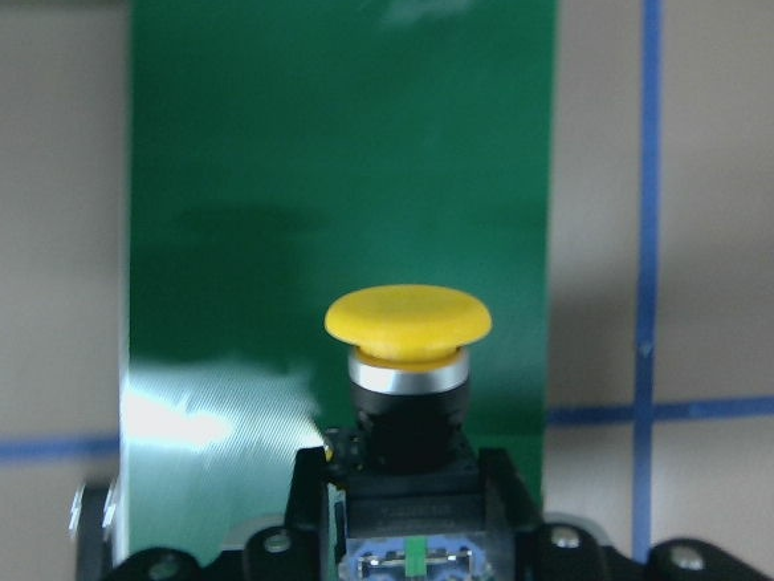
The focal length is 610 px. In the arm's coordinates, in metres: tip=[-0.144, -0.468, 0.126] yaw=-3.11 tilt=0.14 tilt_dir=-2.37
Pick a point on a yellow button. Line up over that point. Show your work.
Yellow button: at (398, 322)
Where the gripper would land: (401, 485)
Gap right in the image: about -0.004 m
Gap up in the image: about 0.045 m
Image right, in the arm's axes = (cos(yaw), sin(yaw)) = (cos(-3.11), sin(-3.11)) = (-1.000, -0.032)
Image up, in the arm's axes = (-sin(yaw), cos(yaw)) = (0.032, -1.000)
Move = gap right * image right + gap up * image up = -0.004 * (-1.000, -0.032) + 0.045 * (0.032, -1.000) = (0.005, -0.045) m
New position = tip + move = (-0.144, -0.468) + (0.005, -0.045) = (-0.139, -0.513) m
Length of the move = sqrt(0.005^2 + (-0.045)^2) = 0.045 m
Lined up before the move (within 0.02 m)? 0.045 >= 0.02, so no
